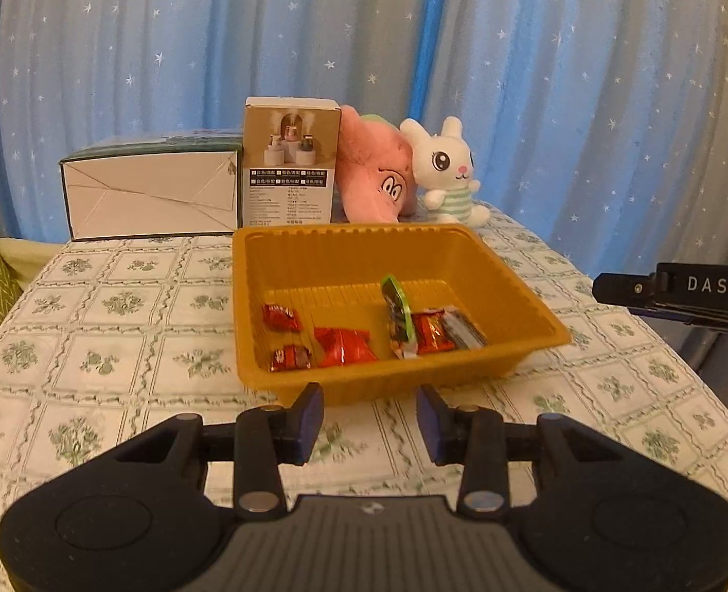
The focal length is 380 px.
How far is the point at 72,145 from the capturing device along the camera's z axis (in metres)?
0.736

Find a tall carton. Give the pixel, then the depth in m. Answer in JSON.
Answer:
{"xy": [291, 163], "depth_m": 0.503}

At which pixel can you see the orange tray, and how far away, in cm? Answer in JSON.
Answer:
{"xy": [531, 307], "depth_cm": 33.6}

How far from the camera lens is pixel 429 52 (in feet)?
2.055

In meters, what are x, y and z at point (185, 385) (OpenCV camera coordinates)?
(-0.145, 0.073, 0.283)

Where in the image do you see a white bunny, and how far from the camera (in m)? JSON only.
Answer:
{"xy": [446, 171], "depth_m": 0.536}

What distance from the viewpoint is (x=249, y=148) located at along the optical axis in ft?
1.567

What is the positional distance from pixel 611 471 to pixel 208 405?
0.909ft

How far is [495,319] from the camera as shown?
378 millimetres

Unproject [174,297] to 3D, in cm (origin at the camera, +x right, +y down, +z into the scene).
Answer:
(-20.2, 0.1, 37.6)

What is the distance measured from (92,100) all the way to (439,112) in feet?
2.694

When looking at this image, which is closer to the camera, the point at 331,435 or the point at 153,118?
the point at 331,435

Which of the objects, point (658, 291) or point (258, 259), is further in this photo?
point (258, 259)

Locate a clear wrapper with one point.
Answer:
(464, 328)

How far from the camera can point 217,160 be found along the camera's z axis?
456 millimetres

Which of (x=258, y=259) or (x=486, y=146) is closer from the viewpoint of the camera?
(x=258, y=259)

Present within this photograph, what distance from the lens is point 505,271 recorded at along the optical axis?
376mm

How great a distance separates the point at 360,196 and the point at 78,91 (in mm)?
810

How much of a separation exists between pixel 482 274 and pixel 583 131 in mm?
633

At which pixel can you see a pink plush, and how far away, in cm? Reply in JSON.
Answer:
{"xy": [375, 172], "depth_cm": 54.9}

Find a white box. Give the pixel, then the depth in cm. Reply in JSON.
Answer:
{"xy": [149, 193], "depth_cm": 45.2}

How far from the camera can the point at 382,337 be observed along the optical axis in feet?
1.181

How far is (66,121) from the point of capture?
2.294 ft
